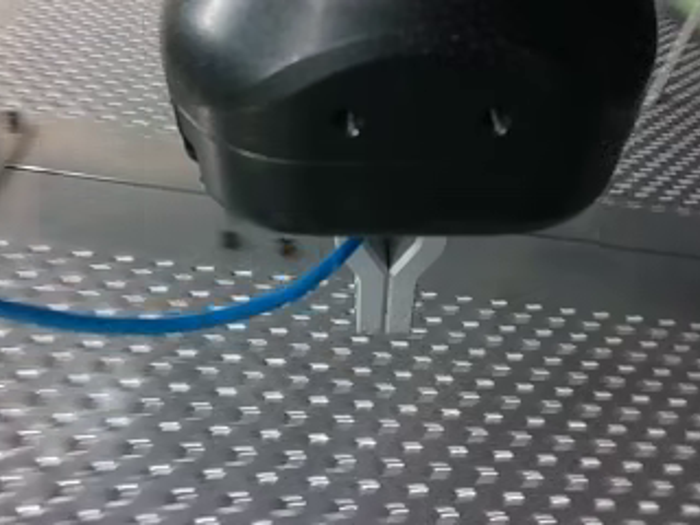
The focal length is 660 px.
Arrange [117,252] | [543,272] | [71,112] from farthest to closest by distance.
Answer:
[71,112], [543,272], [117,252]

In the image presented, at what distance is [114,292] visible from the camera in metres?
0.313

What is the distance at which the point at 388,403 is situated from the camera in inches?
11.54

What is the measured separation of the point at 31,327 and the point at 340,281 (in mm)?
150

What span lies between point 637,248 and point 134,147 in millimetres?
327

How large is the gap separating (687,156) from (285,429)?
454 mm

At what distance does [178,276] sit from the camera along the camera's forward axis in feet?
1.087

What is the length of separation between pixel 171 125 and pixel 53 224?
128mm

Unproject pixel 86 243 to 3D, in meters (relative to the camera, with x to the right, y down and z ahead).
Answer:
(-0.134, -0.009, 0.337)

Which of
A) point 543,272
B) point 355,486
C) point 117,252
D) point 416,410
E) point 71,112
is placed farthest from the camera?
point 71,112

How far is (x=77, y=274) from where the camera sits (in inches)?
12.52

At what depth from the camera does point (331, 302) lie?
33.8 cm

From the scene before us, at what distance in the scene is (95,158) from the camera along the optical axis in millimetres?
398

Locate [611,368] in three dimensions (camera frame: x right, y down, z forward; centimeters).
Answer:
(13.3, 5.4, 34.1)

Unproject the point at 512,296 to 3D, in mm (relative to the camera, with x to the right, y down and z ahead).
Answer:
(91, 19, 372)

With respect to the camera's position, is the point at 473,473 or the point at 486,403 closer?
the point at 473,473

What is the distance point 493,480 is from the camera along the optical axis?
0.893 ft

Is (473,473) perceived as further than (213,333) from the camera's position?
No

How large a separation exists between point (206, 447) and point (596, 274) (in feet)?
0.852

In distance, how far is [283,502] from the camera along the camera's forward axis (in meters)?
0.245

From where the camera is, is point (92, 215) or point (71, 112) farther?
point (71, 112)

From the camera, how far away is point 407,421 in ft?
0.943

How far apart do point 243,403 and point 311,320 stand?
0.203 ft
